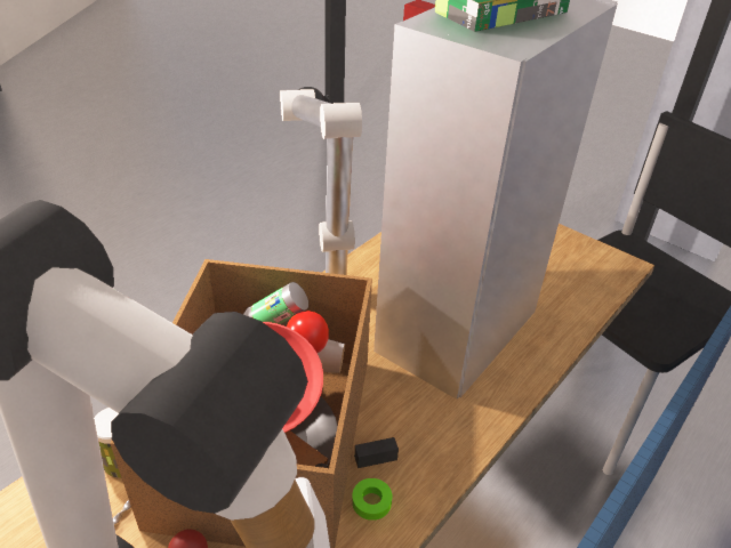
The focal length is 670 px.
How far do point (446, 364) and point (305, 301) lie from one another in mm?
289

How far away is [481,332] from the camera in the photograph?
118.7cm

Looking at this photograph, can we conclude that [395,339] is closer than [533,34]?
No

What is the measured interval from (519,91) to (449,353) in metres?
0.50

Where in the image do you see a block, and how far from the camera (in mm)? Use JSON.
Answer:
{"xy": [376, 452], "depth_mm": 1117}

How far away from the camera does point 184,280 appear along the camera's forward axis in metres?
2.50

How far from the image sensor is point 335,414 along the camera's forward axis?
1.21 meters

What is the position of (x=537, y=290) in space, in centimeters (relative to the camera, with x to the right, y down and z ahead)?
(35.5, 3.4, 138.7)

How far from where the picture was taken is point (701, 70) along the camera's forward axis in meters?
2.12

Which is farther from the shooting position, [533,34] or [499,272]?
[499,272]

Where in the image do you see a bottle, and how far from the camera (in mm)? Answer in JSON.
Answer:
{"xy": [280, 305], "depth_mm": 1107}

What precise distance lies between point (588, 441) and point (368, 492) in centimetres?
113.4

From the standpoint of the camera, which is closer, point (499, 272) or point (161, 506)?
point (161, 506)

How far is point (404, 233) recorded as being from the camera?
1.12 meters

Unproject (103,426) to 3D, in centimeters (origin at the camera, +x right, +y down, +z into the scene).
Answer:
(-40.9, 23.8, 104.8)

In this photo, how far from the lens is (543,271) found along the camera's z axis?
4.455 feet

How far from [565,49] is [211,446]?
0.79 meters

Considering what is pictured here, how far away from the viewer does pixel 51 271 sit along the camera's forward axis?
0.44 metres

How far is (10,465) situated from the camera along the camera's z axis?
186.5cm
